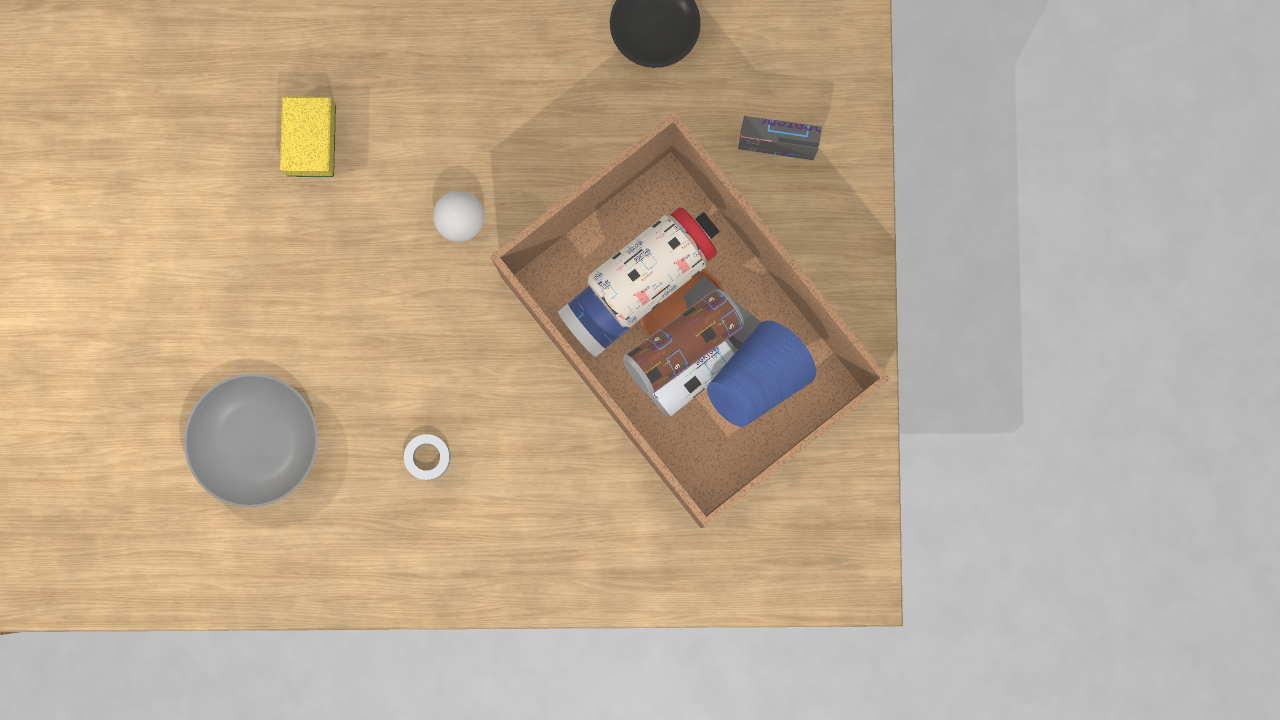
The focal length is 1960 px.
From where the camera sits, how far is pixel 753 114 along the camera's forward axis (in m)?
2.347

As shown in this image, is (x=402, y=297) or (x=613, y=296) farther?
(x=402, y=297)

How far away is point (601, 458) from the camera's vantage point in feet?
7.576

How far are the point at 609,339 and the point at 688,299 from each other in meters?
0.103

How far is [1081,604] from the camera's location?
3080mm

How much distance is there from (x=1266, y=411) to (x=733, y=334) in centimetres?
129.4

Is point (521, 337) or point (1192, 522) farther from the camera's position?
point (1192, 522)

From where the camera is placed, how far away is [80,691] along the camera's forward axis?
10.073 feet

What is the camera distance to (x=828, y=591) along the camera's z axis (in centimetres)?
229.4

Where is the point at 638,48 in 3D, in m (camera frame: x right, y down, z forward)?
(-0.002, -0.374, 2.349)

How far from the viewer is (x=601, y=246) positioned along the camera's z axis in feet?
7.642

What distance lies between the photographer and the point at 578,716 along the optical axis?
120.67 inches

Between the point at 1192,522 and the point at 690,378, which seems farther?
the point at 1192,522

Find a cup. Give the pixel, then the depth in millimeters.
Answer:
(761, 374), 2154 millimeters

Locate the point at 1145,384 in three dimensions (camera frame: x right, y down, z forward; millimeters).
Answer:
(803, 39, 3111)

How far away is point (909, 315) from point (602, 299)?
106.6 centimetres

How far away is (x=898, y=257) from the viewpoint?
10.272 ft

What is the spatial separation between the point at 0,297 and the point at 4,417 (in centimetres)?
14.3
